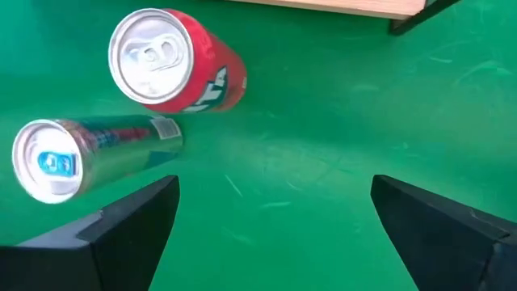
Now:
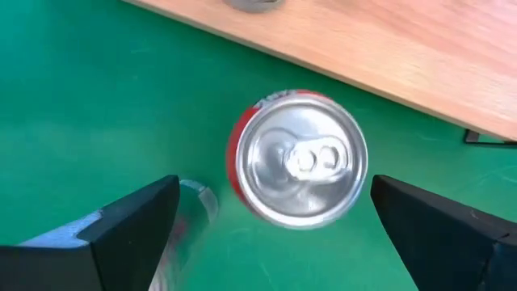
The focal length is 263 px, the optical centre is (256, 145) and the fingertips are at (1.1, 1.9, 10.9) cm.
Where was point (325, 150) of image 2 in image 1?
[164, 46]
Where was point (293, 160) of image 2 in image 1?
[141, 57]
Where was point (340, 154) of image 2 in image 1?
[173, 45]
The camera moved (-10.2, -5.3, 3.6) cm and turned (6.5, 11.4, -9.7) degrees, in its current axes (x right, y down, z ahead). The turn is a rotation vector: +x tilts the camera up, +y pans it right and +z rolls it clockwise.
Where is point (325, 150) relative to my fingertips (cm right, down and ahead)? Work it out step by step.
Match in image 1: (164, 46)
Lens distortion: small
With the camera's turn undone = (164, 46) rotated by (-6.5, -11.4, 9.7) degrees = (123, 53)
Disparity in x = 123 - 325 = -202 px
Pixels from centre = 123 - 256 = -133 px
Depth = (focal length · move right - pixels from centre · move ahead) / disparity = (263 · (-10.2) - (-133) · 3.6) / (-202) = (-2682.6 - (-478.8)) / (-202) = -2203.8 / (-202) = 10.9 cm
Right of the camera = (x - centre x) · depth / focal length = (325 - 256) · 10.9 / 263 = 2.9 cm
Down from the camera = (y - centre y) · depth / focal length = (150 - 145) · 10.9 / 263 = 0.2 cm
From the fingertips = (right, down, depth) - fingertips = (2.9, 0.2, 10.9) - (1.1, 1.9, 10.9) = (1.8, -1.7, 0.0) cm
Between the fingers? maybe
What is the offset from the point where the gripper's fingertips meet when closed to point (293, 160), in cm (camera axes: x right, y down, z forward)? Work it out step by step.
Match in image 1: (141, 57)
Lens distortion: small
With the camera's turn undone = (141, 57) rotated by (-6.5, -11.4, 9.7) degrees = (94, 58)
Disparity in x = 94 - 293 = -199 px
Pixels from centre = 94 - 256 = -162 px
Depth = (focal length · move right - pixels from centre · move ahead) / disparity = (263 · (-10.2) - (-162) · 3.6) / (-199) = (-2682.6 - (-583.2)) / (-199) = -2099.4 / (-199) = 10.5 cm
Right of the camera = (x - centre x) · depth / focal length = (293 - 256) · 10.5 / 263 = 1.5 cm
Down from the camera = (y - centre y) · depth / focal length = (160 - 145) · 10.5 / 263 = 0.6 cm
From the fingertips = (right, down, depth) - fingertips = (1.5, 0.6, 10.5) - (1.1, 1.9, 10.9) = (0.4, -1.3, -0.4) cm
Between the fingers? maybe
